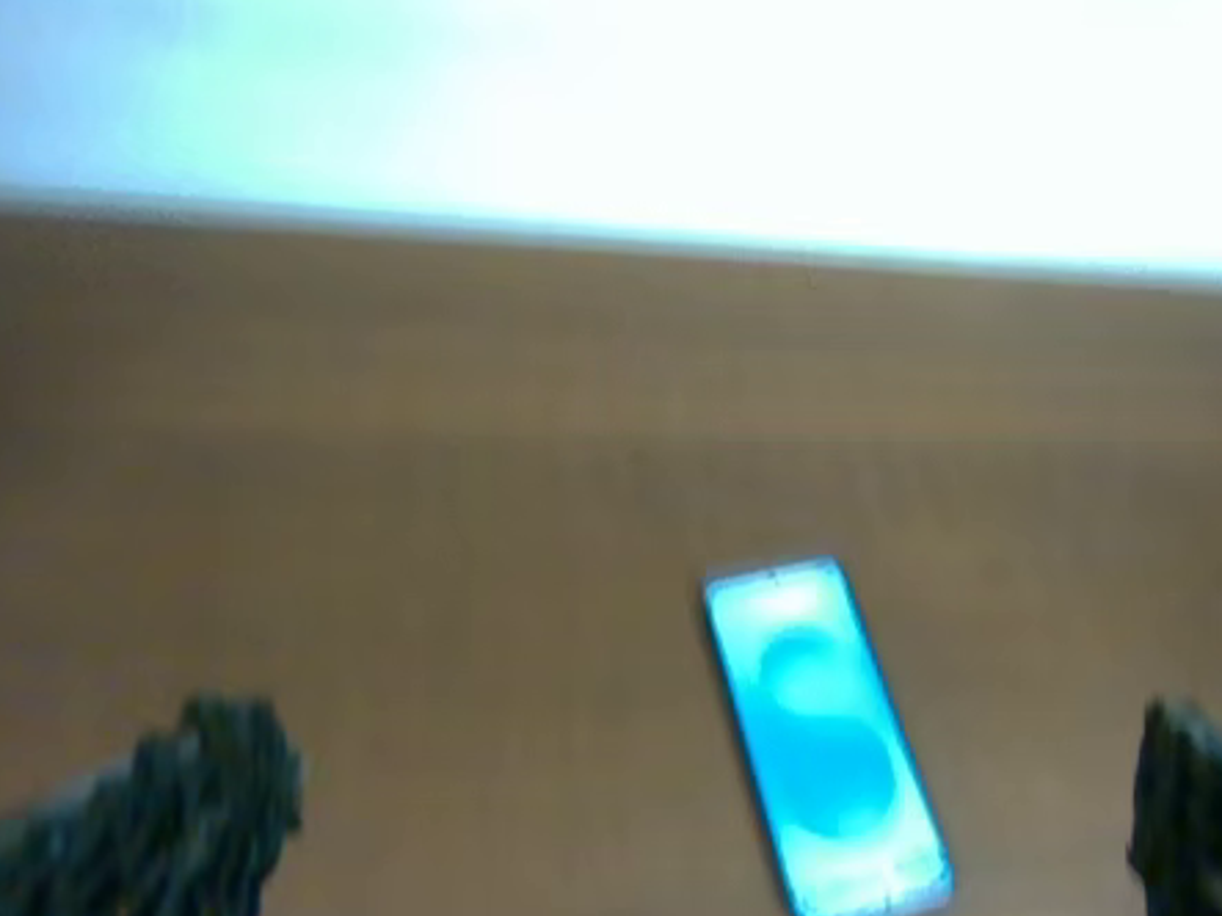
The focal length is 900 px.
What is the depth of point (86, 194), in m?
0.487
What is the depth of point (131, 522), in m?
0.404
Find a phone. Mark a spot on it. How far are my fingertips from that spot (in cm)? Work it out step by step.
Where the fingertips would meet: at (721, 752), depth ≈ 9.5 cm
Phone: at (859, 851), depth ≈ 38.8 cm
Forward = object depth - fingertip depth = 38.8 - 9.5 = 29.3 cm
Right of the fingertips ≈ 5.7 cm
Down from the fingertips ≈ 14.7 cm
Total distance = sqrt(forward^2 + right^2 + down^2) = sqrt(29.3^2 + 5.7^2 + 14.7^2) = 33.3 cm
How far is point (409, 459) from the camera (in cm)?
44.6
